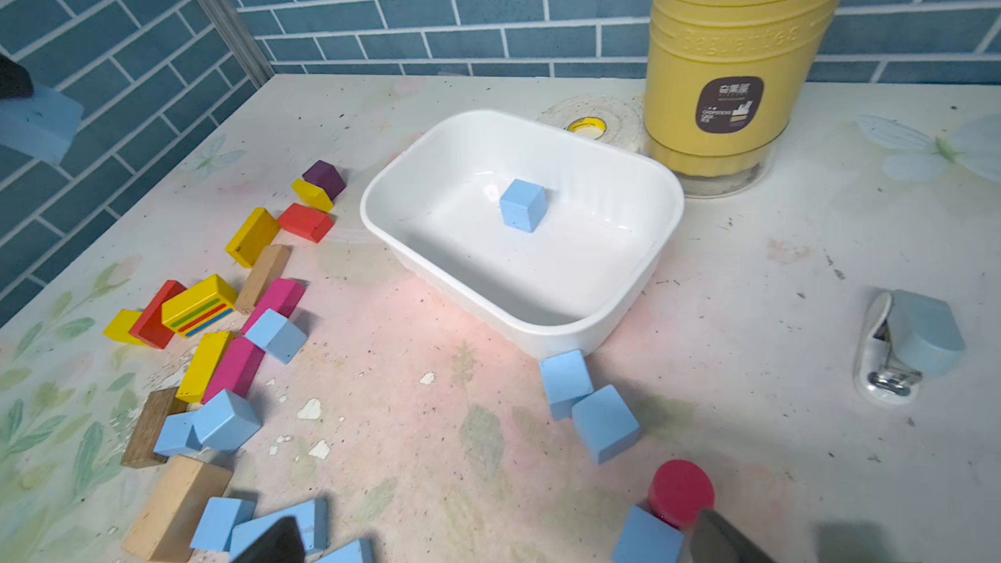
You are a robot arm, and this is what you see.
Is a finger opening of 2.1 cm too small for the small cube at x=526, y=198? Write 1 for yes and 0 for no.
1

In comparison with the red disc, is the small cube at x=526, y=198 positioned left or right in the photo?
left

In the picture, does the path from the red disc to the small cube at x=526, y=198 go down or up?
up

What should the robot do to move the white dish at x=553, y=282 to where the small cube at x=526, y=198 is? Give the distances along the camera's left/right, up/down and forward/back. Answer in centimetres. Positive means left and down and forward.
[2.1, -7.2, 1.8]

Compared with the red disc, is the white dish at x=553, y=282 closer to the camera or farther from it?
farther

